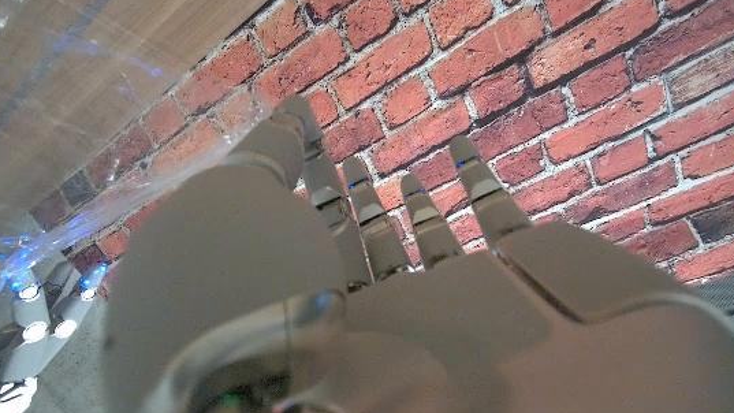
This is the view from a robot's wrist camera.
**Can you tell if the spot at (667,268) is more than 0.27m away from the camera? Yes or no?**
yes

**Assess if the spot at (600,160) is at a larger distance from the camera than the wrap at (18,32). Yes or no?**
yes

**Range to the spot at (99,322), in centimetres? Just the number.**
82.3

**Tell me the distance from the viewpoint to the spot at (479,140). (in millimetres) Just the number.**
569

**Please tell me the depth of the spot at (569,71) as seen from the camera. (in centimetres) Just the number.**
51.8

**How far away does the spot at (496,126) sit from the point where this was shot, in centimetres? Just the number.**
55.8

